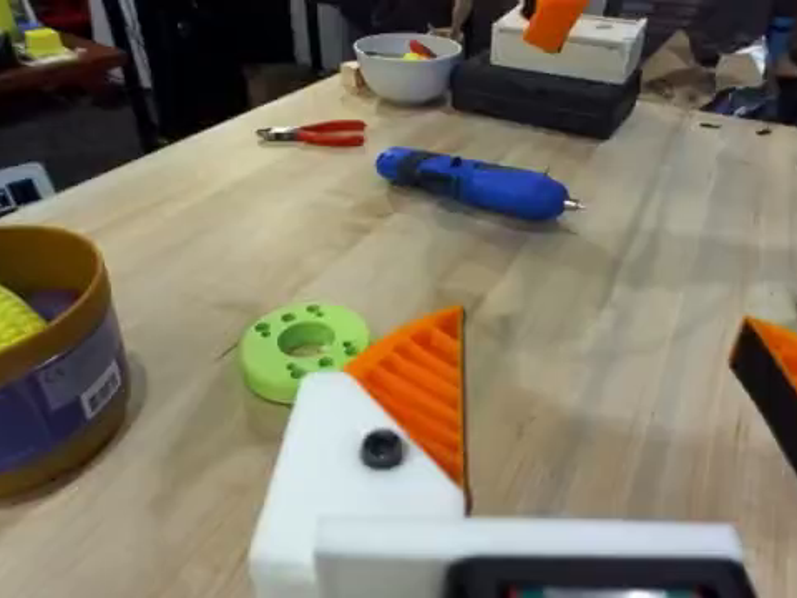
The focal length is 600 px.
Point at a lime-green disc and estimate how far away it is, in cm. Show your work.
Pixel: (306, 339)
Endpoints: (245, 382), (346, 309)
Apparent size = sqrt((346 - 245)^2 + (382 - 309)^2) = 125 px
Actual size ≈ 8.7 cm
Distance from the camera = focal length * actual size / apparent size = 600 * 8.7 / 125 = 41.8 cm
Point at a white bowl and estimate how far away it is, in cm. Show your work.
Pixel: (409, 82)
Endpoints: (361, 68), (452, 68)
Apparent size = 452 - 361 = 91 px
Actual size ≈ 12.6 cm
Distance from the camera = focal length * actual size / apparent size = 600 * 12.6 / 91 = 83.1 cm
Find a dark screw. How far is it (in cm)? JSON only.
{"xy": [384, 446], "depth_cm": 13.3}
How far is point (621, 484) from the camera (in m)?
0.350
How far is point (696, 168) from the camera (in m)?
0.726
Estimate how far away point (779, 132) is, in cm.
84.4
